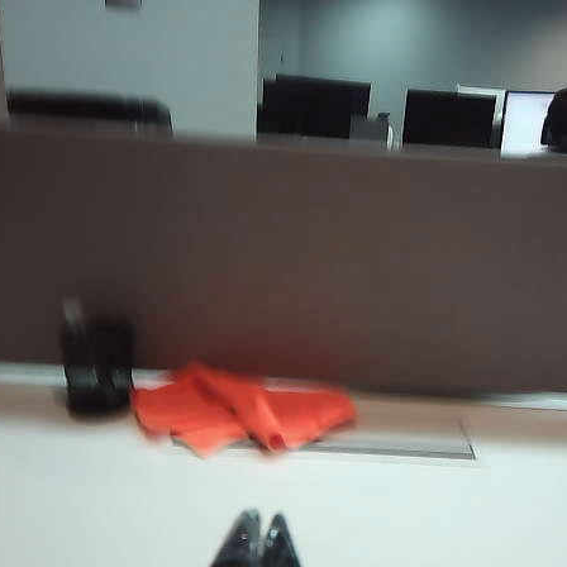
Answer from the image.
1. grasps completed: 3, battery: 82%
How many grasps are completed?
3 grasps
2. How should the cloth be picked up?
Pinch a raised fold and lift
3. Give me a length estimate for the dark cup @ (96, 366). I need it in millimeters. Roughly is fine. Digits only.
125
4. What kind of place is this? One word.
Office
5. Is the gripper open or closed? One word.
Closed
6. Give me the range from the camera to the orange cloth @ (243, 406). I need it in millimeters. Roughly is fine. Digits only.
732
